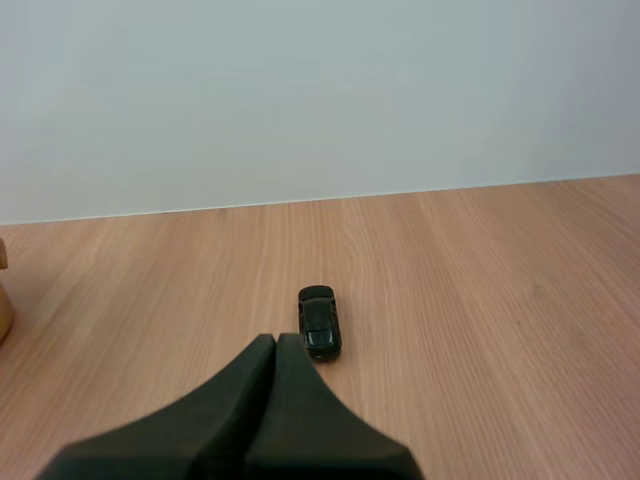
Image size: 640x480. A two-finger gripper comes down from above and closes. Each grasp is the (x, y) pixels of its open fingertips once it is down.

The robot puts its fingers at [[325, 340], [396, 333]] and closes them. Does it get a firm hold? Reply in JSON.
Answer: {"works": false, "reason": "finger_hits_object"}

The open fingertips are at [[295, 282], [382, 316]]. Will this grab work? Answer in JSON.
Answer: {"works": false, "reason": "slips"}

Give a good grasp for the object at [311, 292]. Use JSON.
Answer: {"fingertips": [[285, 329], [353, 321]]}

